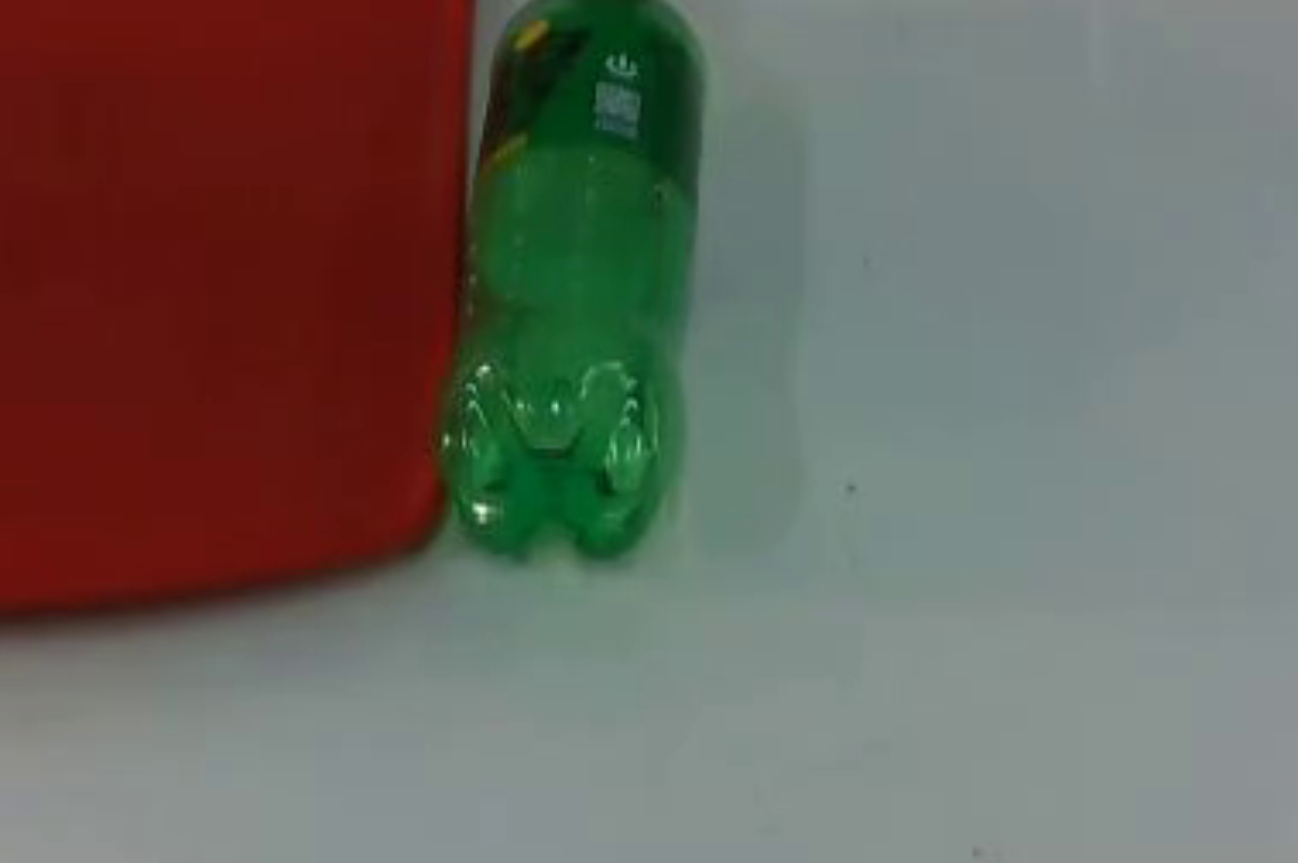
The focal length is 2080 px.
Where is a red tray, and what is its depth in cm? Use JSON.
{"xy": [5, 261], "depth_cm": 59.9}
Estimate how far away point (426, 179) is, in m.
0.612
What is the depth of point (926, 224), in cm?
59.1
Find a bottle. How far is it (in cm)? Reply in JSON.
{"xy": [559, 405], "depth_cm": 48.1}
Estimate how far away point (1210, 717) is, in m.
0.475
